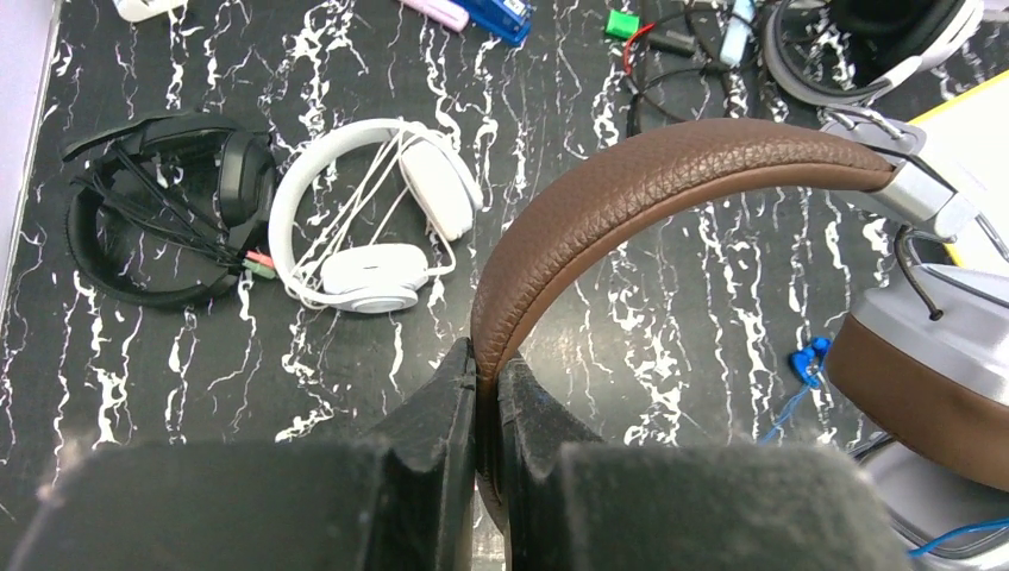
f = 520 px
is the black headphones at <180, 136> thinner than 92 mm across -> No.
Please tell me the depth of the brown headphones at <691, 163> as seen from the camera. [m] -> About 0.104 m from the camera.
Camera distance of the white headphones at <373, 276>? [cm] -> Its depth is about 41.8 cm.
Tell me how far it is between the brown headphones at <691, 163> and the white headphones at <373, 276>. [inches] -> ~13.5 in
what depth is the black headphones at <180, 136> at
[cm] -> Looks like 42.9 cm.
